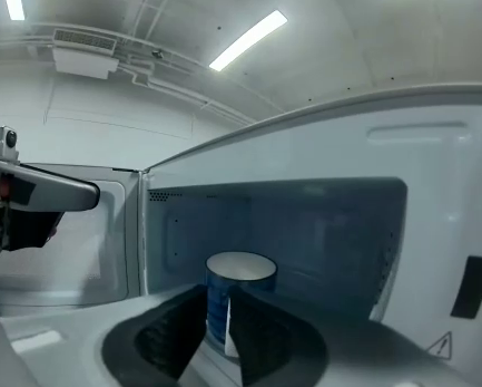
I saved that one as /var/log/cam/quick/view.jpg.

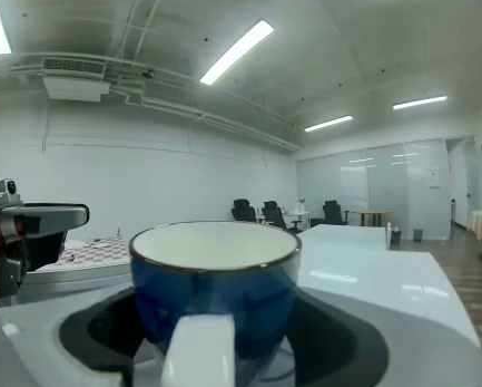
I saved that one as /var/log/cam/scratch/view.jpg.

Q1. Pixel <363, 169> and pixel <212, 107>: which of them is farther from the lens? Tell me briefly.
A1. For pixel <363, 169> versus pixel <212, 107>, the deeper object is pixel <363, 169>.

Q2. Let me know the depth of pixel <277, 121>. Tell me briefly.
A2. Measured from the camera, pixel <277, 121> is 17.0 ft away.

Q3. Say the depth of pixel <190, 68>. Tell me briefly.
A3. The image puts pixel <190, 68> at a depth of 9.3 ft.

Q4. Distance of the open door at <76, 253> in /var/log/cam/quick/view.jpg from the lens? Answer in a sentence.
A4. The estimated depth of the open door at <76, 253> in /var/log/cam/quick/view.jpg from the camera is 0.6 ft.

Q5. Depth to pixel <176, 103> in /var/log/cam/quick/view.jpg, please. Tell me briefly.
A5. Pixel <176, 103> in /var/log/cam/quick/view.jpg sits 10.1 ft from the camera.

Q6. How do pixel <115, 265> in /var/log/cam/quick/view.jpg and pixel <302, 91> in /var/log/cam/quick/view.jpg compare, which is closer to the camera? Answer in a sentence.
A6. Comparing how far pixel <115, 265> in /var/log/cam/quick/view.jpg and pixel <302, 91> in /var/log/cam/quick/view.jpg are from the camera, the nearer is pixel <115, 265> in /var/log/cam/quick/view.jpg.

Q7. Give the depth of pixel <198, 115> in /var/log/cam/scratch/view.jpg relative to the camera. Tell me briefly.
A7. The depth of pixel <198, 115> in /var/log/cam/scratch/view.jpg is 10.0 ft.

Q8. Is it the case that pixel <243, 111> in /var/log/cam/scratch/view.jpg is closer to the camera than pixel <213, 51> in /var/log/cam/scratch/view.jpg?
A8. No

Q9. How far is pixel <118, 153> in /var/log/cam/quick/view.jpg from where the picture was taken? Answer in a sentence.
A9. The camera sees pixel <118, 153> in /var/log/cam/quick/view.jpg at a depth of 7.8 ft.

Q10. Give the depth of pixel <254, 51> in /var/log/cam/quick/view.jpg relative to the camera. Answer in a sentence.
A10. Looking through the camera, pixel <254, 51> in /var/log/cam/quick/view.jpg is about 9.1 ft away.

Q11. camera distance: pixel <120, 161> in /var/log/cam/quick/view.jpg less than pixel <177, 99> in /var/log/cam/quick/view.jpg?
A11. Yes

